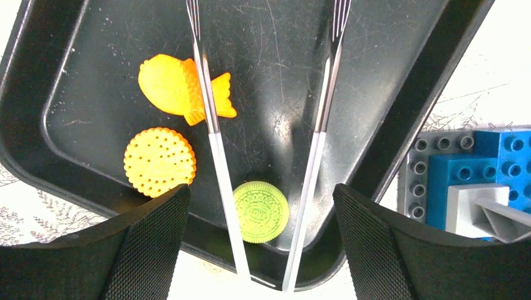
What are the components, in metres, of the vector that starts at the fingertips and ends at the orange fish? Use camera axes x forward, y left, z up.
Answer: 0.014, 0.057, 0.063
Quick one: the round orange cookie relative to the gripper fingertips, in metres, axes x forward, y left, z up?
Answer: 0.027, 0.068, 0.016
